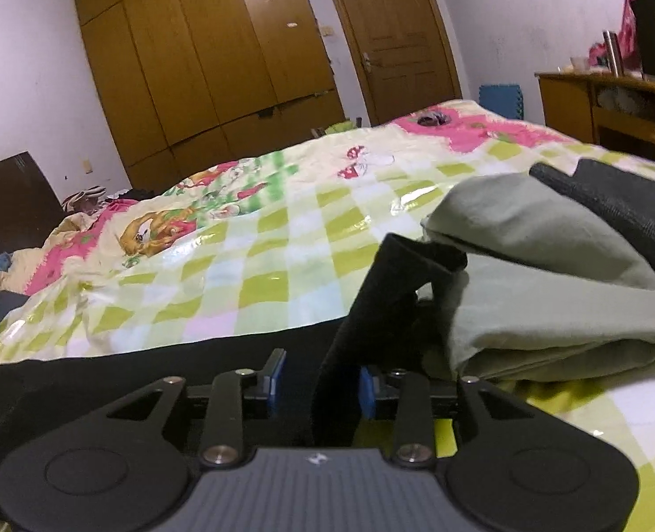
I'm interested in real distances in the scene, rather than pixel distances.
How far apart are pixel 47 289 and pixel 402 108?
273.0 centimetres

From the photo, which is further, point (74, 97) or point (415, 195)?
point (74, 97)

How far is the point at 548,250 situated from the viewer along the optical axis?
197mm

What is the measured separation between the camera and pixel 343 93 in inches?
89.10

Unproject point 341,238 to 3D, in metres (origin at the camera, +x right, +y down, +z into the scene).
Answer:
(0.018, -0.035, 0.417)

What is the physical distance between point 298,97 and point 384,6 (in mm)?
1247

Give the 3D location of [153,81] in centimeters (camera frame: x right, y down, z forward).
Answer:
(-119.8, -131.7, 181.0)

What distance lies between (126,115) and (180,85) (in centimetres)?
47.3

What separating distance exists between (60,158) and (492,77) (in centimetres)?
305.5

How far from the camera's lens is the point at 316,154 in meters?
0.929

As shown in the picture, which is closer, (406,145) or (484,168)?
(484,168)

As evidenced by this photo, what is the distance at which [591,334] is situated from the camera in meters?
0.127

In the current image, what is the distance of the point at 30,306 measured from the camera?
53.1 centimetres

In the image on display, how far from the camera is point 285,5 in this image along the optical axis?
1.693 m

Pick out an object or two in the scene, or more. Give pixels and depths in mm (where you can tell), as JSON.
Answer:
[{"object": "black cloth", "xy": [388, 292]}, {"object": "folded pale green garment", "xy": [543, 292], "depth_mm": 168}]

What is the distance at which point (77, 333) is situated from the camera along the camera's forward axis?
35.7cm

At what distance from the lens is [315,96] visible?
2031mm

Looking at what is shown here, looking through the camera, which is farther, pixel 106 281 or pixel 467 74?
pixel 467 74
